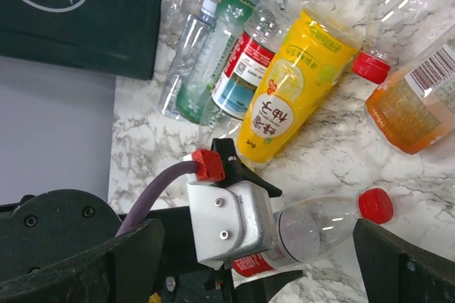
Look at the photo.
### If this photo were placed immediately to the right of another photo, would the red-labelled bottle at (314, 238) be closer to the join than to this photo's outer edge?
no

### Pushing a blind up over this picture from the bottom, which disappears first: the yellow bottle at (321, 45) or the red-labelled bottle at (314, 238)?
the red-labelled bottle

